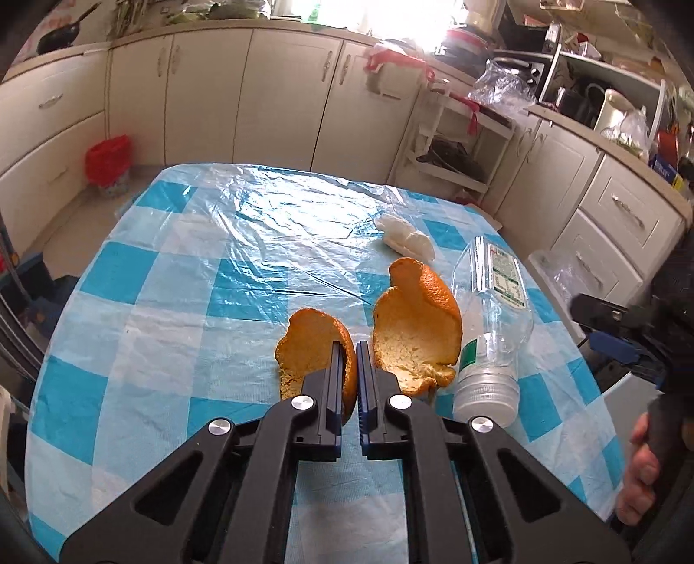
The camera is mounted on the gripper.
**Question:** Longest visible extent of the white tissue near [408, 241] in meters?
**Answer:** 0.068

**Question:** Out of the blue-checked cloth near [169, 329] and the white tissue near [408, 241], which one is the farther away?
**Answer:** white tissue

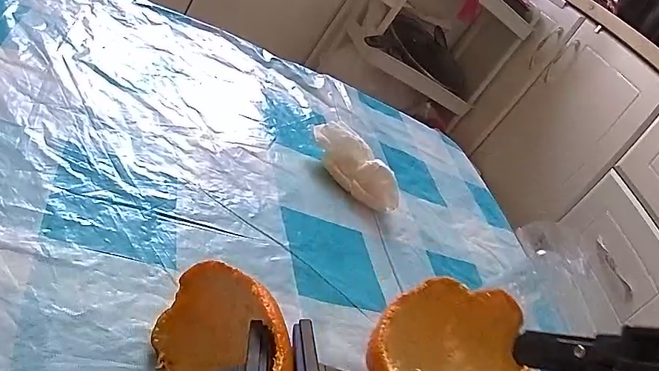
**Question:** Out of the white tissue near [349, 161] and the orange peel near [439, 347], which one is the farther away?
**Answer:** white tissue

